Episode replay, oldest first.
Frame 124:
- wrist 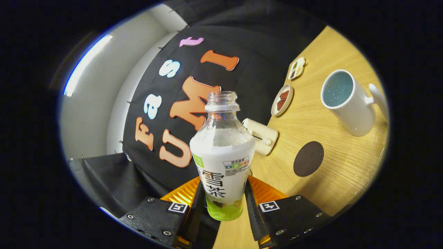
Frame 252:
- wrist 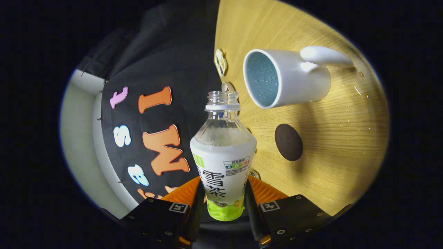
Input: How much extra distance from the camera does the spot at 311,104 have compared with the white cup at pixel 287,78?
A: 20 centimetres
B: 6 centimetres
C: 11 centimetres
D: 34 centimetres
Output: B
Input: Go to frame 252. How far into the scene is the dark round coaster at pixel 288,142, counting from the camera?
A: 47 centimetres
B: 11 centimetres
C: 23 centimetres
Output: C
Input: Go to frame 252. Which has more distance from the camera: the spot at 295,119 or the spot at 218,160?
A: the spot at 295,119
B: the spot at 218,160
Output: A
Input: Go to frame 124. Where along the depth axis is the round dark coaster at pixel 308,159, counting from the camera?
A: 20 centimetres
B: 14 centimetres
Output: A
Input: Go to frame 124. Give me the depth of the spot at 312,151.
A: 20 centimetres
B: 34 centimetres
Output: A
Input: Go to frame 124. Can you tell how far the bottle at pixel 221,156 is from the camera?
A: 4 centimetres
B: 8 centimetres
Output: B
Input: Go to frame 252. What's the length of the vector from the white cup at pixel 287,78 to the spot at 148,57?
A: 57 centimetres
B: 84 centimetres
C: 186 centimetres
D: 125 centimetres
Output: D
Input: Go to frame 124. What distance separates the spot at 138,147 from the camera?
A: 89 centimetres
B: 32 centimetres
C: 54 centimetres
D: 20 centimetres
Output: A
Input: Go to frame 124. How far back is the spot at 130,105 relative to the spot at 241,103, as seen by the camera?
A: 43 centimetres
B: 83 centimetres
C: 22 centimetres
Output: C
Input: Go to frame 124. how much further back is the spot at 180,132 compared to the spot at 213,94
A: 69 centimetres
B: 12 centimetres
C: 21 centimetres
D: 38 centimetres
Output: A
